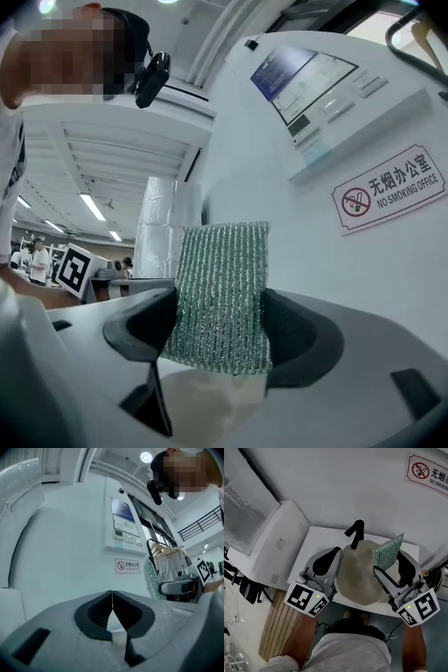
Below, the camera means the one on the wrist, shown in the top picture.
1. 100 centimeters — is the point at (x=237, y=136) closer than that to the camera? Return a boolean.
True
